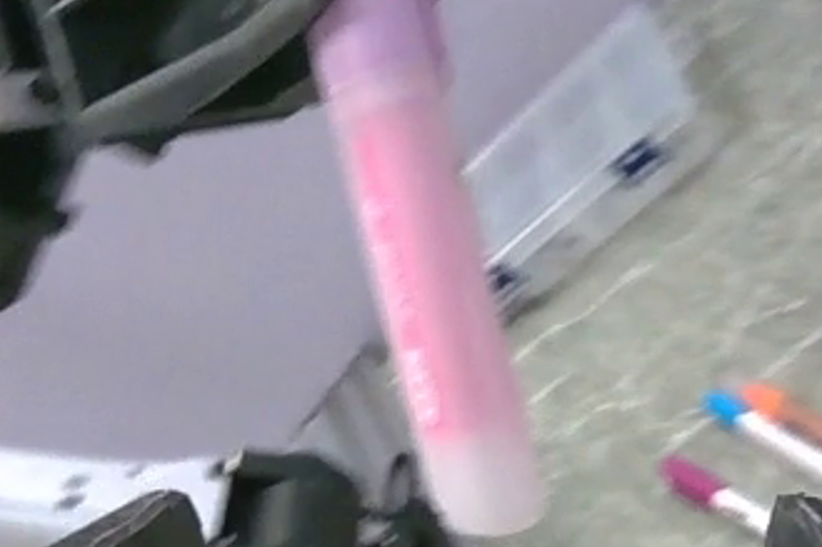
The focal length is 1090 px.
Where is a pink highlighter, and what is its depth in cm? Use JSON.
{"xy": [378, 48], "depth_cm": 16.8}
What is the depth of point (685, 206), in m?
0.630
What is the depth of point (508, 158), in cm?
72.3
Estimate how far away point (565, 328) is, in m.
0.658
